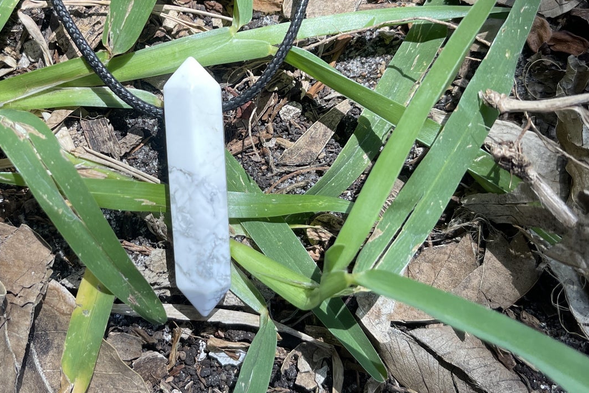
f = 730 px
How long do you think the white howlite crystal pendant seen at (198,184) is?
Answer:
1.5 inches
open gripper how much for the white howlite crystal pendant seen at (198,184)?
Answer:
0.3 inches
